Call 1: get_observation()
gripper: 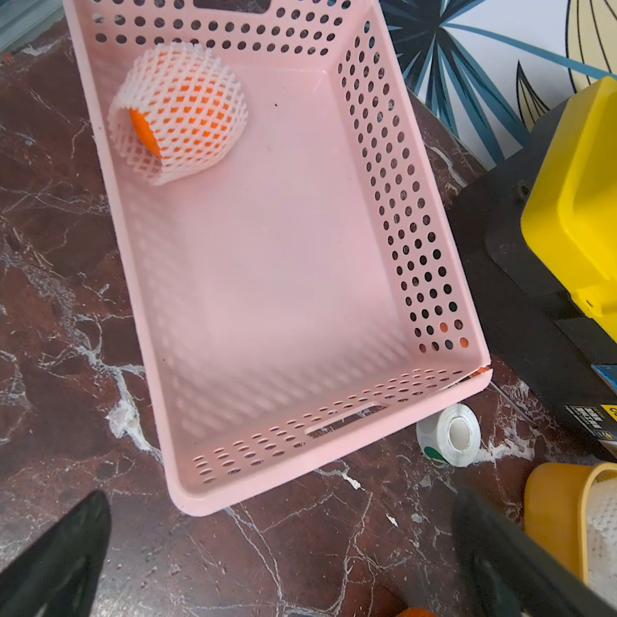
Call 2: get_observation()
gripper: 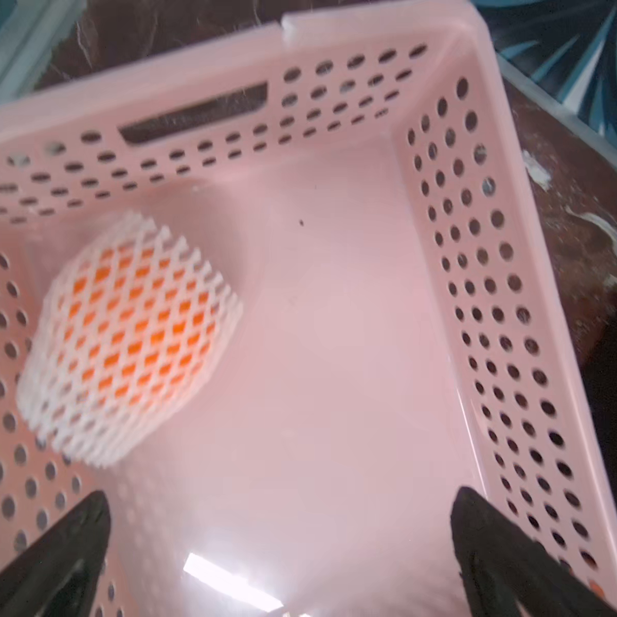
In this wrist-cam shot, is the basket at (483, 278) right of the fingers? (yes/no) Yes
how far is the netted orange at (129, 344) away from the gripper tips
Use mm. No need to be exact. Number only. 88
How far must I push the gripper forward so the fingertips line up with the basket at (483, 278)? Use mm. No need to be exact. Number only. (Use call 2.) 101
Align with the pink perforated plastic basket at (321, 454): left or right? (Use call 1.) right
